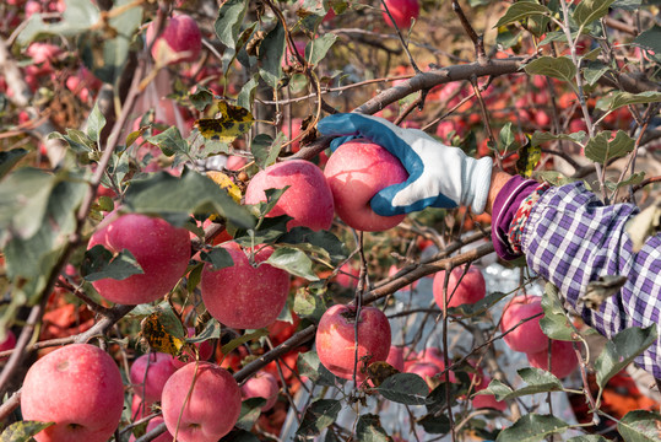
Tell me how wide the apple @ (x=147, y=252) is. Answer in m. Answer in a sentence.
Width-wise, the apple @ (x=147, y=252) comes in at 0.081 metres.
The cluster of apples @ (x=536, y=337), length end to end? Answer in m. Answer in a sentence.
In real life, the cluster of apples @ (x=536, y=337) is about 0.121 metres long.
Ignore everything else; how wide is the work glove? Answer in m. Answer in a sentence.
The work glove measures 0.094 metres across.
How long is the green leaf @ (x=184, y=198) in actual size? Answer in m. Answer in a sentence.
The estimate for the length of the green leaf @ (x=184, y=198) is 0.093 metres.
what length is the shirt cuff @ (x=508, y=213)
Answer in m. Answer in a sentence.
The span of the shirt cuff @ (x=508, y=213) along its longest direction is 0.088 metres.
From this vantage point, how far off is the work glove? Answer in m. Answer in a sentence.
In camera coordinates, the work glove has a depth of 0.974 metres.
